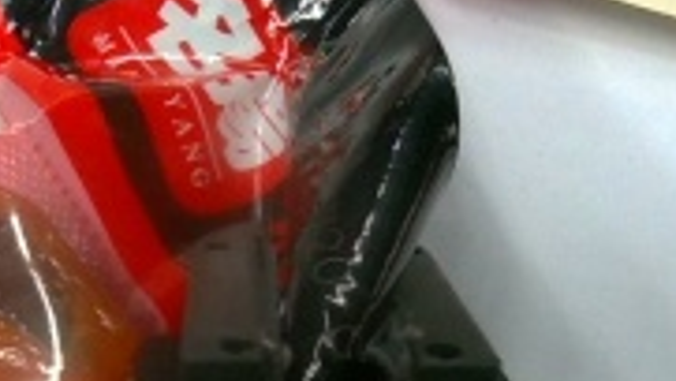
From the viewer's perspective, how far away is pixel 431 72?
8.5cm

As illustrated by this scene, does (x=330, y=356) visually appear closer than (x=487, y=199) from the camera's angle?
Yes

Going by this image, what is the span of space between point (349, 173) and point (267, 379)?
0.023m

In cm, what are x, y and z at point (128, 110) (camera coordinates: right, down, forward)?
(-2.7, -1.0, 10.3)

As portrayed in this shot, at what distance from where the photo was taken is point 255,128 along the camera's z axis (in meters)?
0.092

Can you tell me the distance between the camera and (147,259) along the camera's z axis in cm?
9.5

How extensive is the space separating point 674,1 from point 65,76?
0.093 metres

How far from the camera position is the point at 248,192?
90 millimetres

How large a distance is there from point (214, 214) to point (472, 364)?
0.033m

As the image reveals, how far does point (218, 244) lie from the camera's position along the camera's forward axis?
0.087 m

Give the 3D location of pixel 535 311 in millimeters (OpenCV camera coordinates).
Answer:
(27, 17, 119)

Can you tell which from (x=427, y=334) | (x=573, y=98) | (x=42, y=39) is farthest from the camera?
(x=573, y=98)

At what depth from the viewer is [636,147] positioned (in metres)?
0.134

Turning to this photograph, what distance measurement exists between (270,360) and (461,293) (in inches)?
2.03

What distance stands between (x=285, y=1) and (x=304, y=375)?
4.7 cm

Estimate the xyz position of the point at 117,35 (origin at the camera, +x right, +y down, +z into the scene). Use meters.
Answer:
(-0.032, -0.022, 0.115)

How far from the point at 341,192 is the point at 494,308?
0.148ft

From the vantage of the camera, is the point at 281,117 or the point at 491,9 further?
the point at 491,9

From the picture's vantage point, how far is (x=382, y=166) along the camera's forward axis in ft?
0.268

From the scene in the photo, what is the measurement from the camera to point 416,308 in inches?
3.22

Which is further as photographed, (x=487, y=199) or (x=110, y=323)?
(x=487, y=199)

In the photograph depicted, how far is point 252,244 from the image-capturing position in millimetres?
87

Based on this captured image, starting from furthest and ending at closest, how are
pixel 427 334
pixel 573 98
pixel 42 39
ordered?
1. pixel 573 98
2. pixel 42 39
3. pixel 427 334
